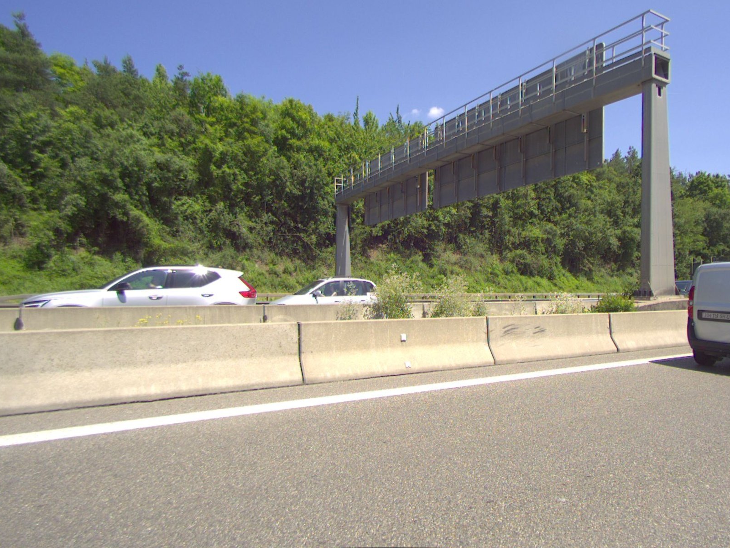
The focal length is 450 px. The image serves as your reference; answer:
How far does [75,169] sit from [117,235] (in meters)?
4.58

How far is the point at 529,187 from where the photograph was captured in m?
48.8

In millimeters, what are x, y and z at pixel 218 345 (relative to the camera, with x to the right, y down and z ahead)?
(-1892, 887, 5954)

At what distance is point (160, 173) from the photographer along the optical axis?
104 ft

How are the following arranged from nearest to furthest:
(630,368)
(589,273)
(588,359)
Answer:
(630,368) < (588,359) < (589,273)

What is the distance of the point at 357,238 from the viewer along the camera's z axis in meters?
38.0

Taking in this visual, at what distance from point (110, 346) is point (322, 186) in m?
32.7

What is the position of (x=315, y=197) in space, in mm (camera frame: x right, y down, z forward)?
(-3850, -5872, 36157)

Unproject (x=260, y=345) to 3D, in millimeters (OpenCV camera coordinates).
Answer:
(-1425, 936, 6253)

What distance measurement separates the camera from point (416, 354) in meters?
7.23

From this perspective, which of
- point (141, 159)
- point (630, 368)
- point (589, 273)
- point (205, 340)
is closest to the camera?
point (205, 340)

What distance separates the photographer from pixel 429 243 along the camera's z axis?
4214cm

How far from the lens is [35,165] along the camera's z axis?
29351mm

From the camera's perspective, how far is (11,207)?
29491 millimetres

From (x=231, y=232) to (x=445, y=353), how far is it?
31.0m

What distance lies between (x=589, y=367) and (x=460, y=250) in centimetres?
3949

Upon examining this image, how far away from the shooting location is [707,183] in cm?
7200

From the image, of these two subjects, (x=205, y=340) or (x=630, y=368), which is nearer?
(x=205, y=340)

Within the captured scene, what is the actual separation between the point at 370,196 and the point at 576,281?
27129mm

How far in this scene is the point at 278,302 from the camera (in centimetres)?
854

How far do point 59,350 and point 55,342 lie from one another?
4.5 inches

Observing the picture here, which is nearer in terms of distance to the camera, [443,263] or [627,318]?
[627,318]

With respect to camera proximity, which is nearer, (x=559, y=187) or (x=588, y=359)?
(x=588, y=359)
